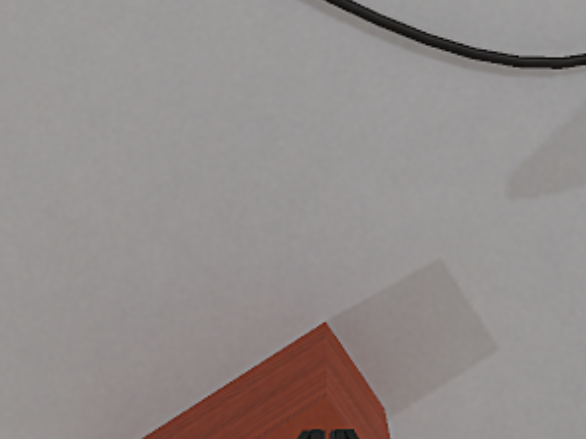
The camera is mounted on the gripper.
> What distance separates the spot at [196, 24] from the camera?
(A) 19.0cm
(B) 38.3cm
(A)
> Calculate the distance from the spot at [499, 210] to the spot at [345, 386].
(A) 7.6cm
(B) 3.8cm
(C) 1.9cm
(A)
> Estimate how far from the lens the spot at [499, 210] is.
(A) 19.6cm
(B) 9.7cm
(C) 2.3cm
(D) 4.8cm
(A)
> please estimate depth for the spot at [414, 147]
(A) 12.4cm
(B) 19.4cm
(B)
